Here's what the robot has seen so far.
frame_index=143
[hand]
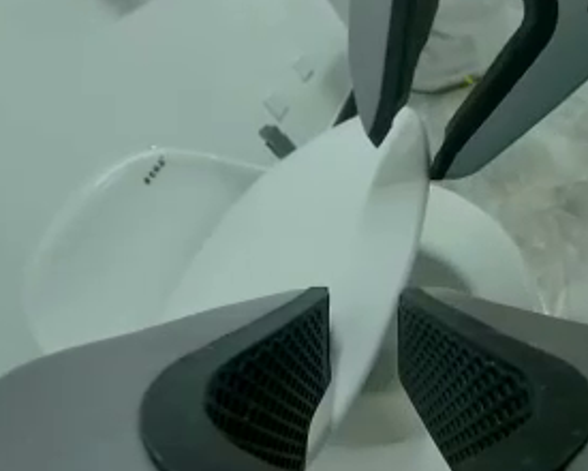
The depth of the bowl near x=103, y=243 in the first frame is 0.447 m.
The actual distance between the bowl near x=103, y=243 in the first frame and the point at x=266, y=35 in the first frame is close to 0.954 m.
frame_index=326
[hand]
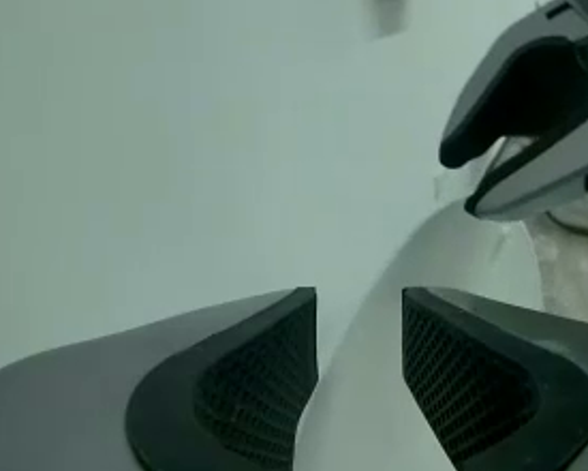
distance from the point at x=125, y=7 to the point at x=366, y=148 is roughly 0.493 m
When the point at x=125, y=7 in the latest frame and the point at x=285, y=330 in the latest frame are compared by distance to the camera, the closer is the point at x=285, y=330 in the latest frame.
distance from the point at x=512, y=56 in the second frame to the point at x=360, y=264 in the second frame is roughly 0.648 m
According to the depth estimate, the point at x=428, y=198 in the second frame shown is 0.928 m from the camera.
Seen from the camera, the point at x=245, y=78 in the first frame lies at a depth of 0.980 m.
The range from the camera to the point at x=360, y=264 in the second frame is 0.751 m.
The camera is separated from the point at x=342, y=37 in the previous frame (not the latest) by 1.372 m.
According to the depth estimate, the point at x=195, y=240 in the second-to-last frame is 0.507 m from the camera.
